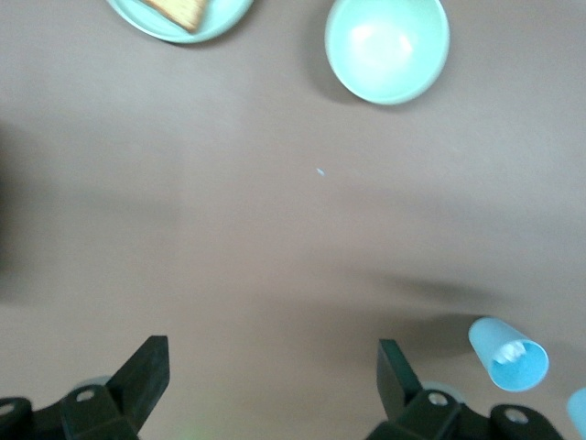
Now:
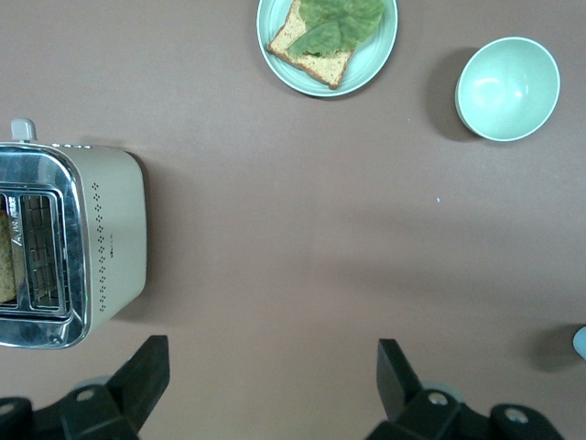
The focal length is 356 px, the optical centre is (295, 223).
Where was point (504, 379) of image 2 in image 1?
hidden
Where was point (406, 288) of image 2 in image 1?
[285, 270]
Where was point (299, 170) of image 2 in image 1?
[159, 131]
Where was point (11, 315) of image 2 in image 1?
out of view
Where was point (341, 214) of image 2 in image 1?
[209, 184]
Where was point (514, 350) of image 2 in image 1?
[406, 341]
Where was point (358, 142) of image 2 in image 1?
[226, 100]
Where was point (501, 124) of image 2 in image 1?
[385, 83]
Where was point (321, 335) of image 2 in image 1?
[194, 318]
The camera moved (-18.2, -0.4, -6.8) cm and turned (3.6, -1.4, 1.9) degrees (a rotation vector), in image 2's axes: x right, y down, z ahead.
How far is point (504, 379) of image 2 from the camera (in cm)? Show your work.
Same point in image 1: hidden, so can't triangulate
Depth by eye ≈ 61.2 cm
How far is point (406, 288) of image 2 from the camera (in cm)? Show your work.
Same point in image 1: (285, 270)
Lens distortion: small
With the camera's turn undone = (285, 270) rotated by (-3.6, 1.4, -1.9) degrees = (296, 293)
Shift in x = 296 − 406 = -110 px
Pixels from centre = 296 − 295 = 1 px
Depth = (focal length × move right − pixels from centre × move ahead) / shift = (356 × (-18.2) − 1 × (-6.8)) / (-110) = (-6479.2 − (-6.8)) / (-110) = -6472.4 / (-110) = 58.8 cm
